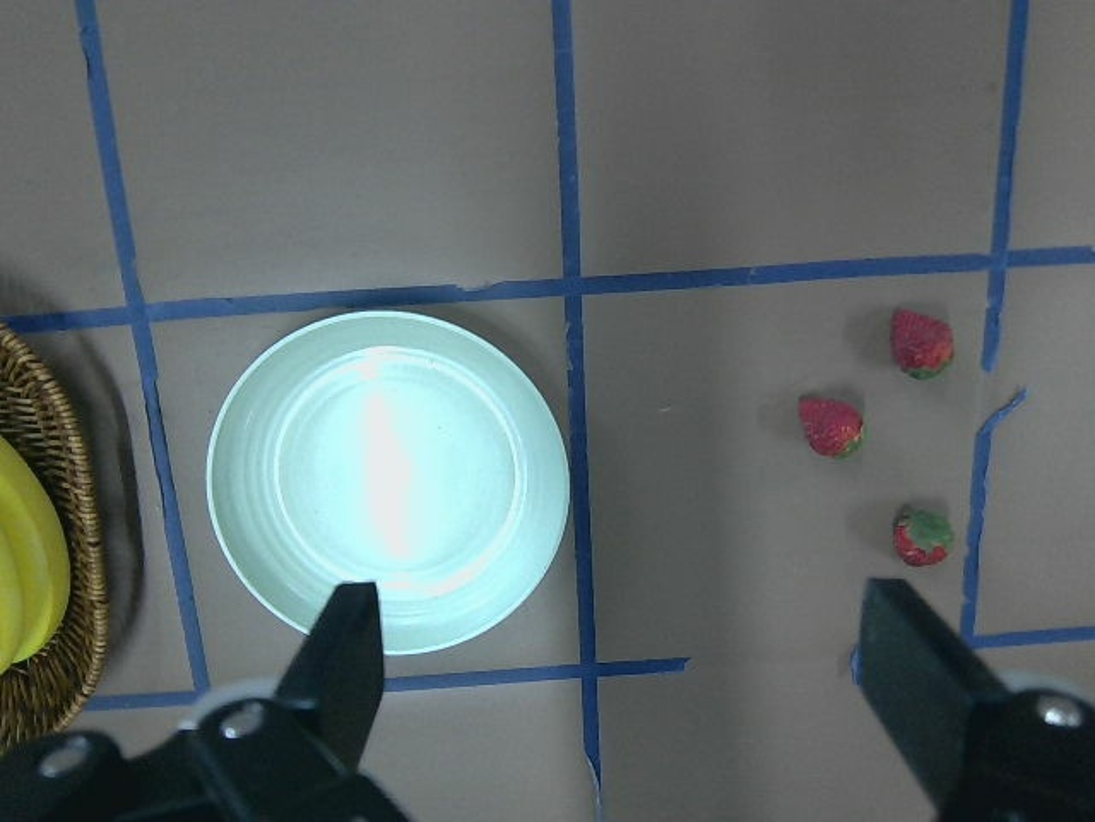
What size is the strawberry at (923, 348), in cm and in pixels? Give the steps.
True span ≈ 3.5 cm
Opposite edges: (923, 315), (923, 379)
Span in the image = 379 - 315 = 64 px
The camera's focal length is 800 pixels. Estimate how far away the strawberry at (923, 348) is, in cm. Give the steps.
Distance from the camera = focal length * true span / span in the image = 800 * 3.5 / 64 = 43.8 cm
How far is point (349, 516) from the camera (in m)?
0.461
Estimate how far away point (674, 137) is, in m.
0.425
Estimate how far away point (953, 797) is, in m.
0.080
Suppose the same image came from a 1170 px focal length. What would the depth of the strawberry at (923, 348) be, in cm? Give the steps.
Distance from the camera = focal length * true span / span in the image = 1170 * 3.5 / 64 = 64.0 cm
